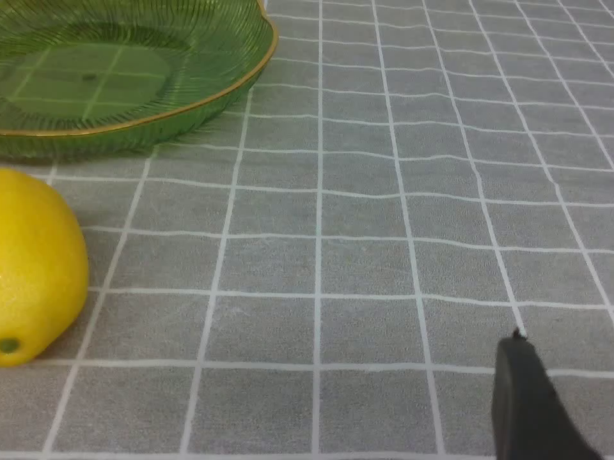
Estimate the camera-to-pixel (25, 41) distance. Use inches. approximately 17.5 in
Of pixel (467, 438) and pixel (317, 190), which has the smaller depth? pixel (467, 438)
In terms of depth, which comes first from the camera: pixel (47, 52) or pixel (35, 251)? pixel (35, 251)
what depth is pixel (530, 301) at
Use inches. approximately 10.9 in
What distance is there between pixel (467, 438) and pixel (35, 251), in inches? approximately 7.0 in
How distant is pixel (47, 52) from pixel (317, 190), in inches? approximately 9.6 in
